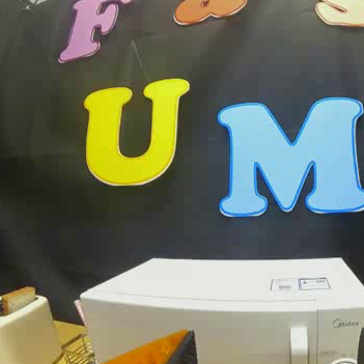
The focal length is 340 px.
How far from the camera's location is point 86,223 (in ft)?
2.982

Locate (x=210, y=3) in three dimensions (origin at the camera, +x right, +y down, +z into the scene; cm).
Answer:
(4.4, -61.1, 89.3)

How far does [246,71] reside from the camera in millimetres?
817

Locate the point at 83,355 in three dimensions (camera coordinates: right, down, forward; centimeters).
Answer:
(-21.8, 36.9, 56.2)

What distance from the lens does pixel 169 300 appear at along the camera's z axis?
413mm

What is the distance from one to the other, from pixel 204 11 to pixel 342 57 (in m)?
0.437

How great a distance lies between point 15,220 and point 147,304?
0.750 metres

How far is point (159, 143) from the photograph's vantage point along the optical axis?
0.872 m

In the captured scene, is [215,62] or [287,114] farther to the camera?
[215,62]

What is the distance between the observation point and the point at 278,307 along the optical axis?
13.95 inches

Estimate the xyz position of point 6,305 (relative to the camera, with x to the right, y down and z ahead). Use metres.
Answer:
(-0.359, 0.251, 0.554)

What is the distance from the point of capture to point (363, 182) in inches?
26.80

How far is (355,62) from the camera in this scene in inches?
28.24

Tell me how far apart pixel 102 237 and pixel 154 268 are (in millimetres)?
335

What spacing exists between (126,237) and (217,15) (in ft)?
2.440

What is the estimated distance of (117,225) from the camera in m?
0.882

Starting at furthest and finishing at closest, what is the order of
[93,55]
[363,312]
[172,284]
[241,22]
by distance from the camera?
[93,55], [241,22], [172,284], [363,312]

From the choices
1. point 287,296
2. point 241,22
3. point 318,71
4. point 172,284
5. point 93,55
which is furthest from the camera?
point 93,55

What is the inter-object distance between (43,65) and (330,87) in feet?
3.006

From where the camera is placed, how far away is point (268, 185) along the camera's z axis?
0.761 metres

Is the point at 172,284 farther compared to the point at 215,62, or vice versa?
the point at 215,62

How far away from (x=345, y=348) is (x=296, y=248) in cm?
41.0
